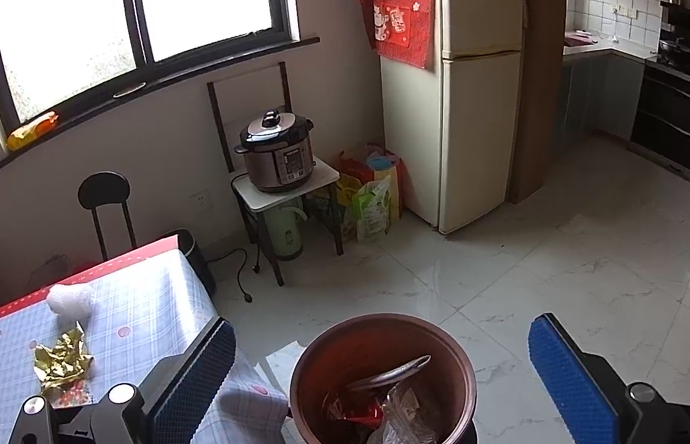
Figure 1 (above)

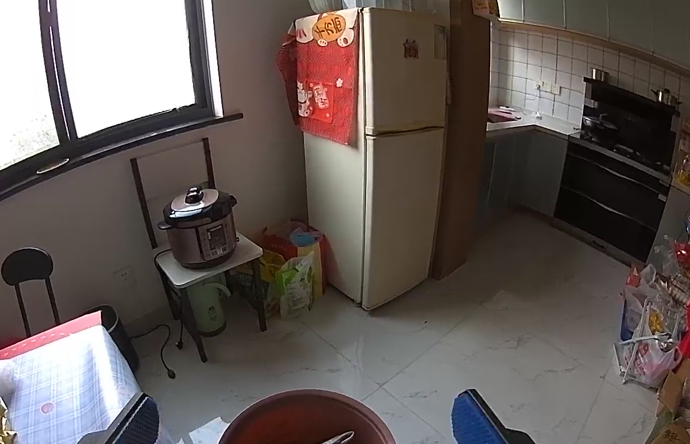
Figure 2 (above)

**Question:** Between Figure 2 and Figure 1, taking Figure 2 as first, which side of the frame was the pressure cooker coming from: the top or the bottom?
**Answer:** the bottom

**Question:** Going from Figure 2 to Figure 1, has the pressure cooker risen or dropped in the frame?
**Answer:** risen

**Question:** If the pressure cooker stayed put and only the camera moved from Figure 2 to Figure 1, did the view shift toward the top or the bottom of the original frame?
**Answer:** the bottom

